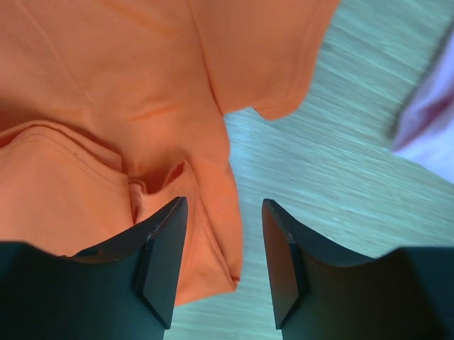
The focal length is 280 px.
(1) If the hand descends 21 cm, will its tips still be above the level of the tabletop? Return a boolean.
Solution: false
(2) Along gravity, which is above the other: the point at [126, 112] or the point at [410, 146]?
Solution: the point at [410, 146]
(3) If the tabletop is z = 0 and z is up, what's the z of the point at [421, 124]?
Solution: 2.2 cm
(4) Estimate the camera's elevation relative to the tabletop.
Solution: 21.3 cm
